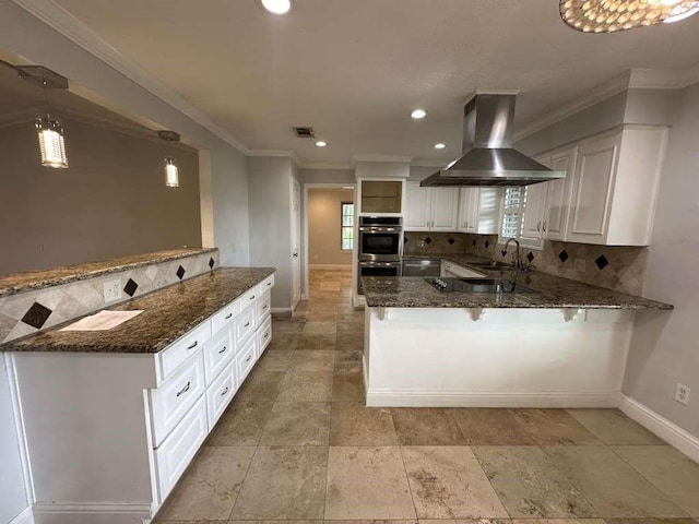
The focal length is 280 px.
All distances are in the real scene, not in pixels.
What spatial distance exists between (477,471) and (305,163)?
183 inches

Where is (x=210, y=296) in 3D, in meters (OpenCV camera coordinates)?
(-1.03, 0.25, 2.10)

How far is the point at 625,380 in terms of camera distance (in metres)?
2.26

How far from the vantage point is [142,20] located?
4.68 feet

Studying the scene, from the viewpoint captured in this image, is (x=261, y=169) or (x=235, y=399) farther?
(x=261, y=169)

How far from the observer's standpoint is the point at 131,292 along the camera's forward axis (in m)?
1.99

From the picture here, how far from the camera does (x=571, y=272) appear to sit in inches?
110

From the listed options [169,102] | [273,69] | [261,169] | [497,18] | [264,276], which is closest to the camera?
[497,18]

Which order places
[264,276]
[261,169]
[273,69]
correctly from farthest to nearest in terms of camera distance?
[261,169] → [264,276] → [273,69]

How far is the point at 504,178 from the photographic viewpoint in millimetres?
2271

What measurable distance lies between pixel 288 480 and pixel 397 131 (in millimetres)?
3261

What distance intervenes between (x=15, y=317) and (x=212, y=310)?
32.1 inches

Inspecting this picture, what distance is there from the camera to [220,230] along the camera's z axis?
3342mm

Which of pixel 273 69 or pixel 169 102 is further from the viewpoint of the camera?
pixel 169 102

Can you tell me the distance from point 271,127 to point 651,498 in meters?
4.01

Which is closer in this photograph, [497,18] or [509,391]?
[497,18]

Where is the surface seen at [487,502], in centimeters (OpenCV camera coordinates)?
(73, 127, 149)

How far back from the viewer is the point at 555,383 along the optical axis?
229 cm

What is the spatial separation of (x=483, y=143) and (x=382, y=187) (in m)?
2.34

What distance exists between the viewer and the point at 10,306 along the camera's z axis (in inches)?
49.2

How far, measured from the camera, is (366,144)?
148 inches

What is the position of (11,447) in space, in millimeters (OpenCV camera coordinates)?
(-1501, 822, 1259)

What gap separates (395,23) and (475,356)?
2250mm
